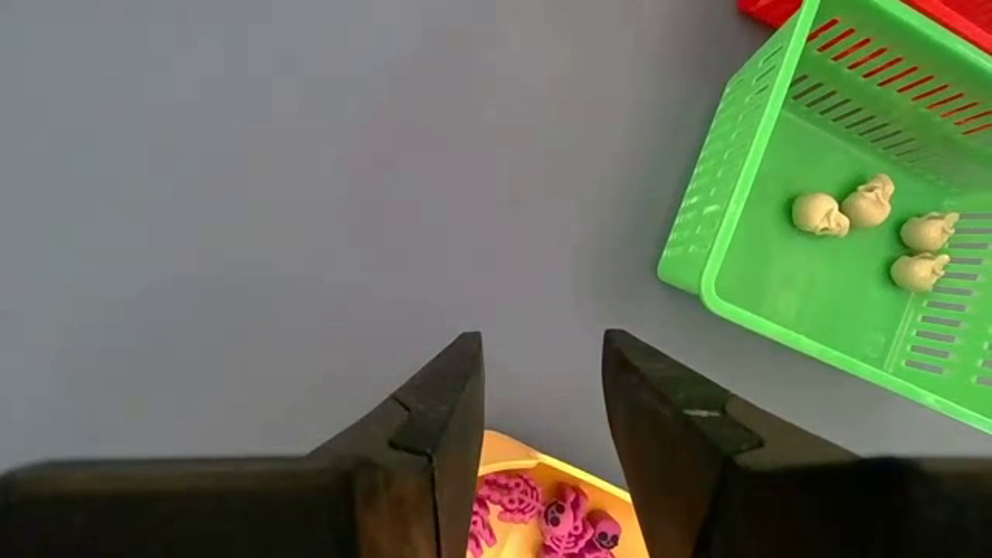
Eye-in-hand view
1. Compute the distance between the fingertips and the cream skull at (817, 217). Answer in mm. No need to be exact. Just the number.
158
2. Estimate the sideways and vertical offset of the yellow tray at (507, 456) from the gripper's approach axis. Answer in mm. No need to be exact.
left 6, then down 47
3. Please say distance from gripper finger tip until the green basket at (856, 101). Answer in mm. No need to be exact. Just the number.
180
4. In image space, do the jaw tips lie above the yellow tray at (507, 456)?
yes
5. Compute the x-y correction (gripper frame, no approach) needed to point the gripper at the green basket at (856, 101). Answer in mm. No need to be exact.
right 131, then up 53
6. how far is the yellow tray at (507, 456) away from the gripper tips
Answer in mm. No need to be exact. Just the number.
55
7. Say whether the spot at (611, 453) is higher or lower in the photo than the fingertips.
lower
